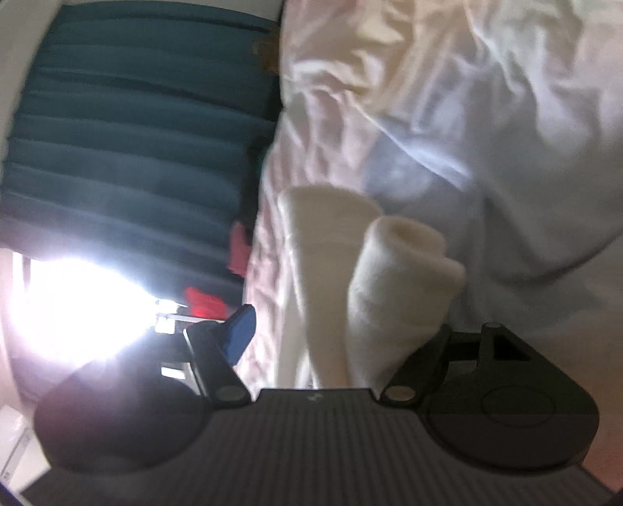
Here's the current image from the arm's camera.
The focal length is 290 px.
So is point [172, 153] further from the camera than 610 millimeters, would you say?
yes

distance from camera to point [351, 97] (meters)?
0.322 meters

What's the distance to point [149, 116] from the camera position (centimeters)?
116.0 centimeters

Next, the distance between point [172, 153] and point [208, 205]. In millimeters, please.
321 millimeters

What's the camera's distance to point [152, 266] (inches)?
52.6 inches

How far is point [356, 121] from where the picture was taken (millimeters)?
308 millimeters

